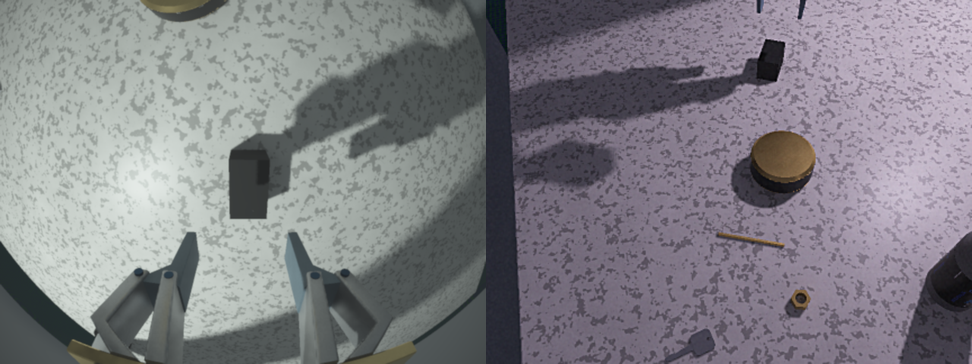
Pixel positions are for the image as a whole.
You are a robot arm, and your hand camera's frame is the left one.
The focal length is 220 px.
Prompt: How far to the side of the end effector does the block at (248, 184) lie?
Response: Right: 0.005m

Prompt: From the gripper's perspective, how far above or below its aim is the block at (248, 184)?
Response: Up: 0.017m

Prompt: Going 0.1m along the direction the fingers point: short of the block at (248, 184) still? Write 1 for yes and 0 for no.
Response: 0

